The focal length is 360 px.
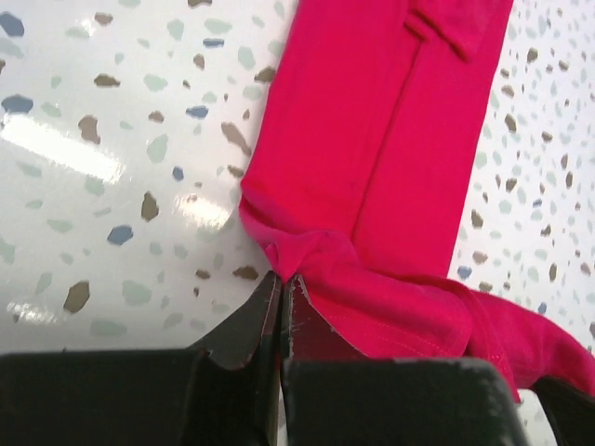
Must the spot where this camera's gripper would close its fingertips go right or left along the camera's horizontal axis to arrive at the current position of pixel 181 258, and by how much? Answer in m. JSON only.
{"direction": "left", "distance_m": 0.077}

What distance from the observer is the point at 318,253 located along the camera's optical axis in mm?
153

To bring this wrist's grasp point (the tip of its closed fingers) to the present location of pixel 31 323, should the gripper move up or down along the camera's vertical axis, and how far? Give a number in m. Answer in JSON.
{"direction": "down", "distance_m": 0.034}

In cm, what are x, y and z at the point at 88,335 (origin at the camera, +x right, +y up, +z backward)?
(-13.5, -6.9, -22.5)

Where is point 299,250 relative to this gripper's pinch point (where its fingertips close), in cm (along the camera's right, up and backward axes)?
(0.7, 1.5, 0.3)

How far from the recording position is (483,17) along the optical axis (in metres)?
0.39

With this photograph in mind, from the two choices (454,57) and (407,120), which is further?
(454,57)

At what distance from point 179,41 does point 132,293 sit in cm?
18.5

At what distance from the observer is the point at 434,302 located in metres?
0.17

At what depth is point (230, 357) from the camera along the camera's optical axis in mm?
73

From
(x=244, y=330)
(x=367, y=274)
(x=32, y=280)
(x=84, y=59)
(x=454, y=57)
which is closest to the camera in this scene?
(x=244, y=330)

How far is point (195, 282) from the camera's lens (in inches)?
10.00

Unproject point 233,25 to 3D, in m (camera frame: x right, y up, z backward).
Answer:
(-0.055, 0.158, -0.284)

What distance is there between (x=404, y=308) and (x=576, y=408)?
115 mm

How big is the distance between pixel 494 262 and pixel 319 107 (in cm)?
24.1

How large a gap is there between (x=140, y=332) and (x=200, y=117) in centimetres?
15.6

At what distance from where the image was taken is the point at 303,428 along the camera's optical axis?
3.0 cm

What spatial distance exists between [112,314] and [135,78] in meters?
0.16

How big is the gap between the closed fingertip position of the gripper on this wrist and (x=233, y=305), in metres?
0.13

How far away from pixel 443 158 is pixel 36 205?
33.3 centimetres

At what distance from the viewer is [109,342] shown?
0.23 meters

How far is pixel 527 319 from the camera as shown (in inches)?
7.81

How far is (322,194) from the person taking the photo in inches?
11.61

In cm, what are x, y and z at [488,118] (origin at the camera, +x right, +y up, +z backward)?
(20.1, 11.7, -39.1)

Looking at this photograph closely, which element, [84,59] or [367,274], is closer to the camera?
[367,274]

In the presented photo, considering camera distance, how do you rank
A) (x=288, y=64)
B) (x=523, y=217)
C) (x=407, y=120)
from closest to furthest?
1. (x=288, y=64)
2. (x=407, y=120)
3. (x=523, y=217)

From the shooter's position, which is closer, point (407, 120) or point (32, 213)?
point (32, 213)
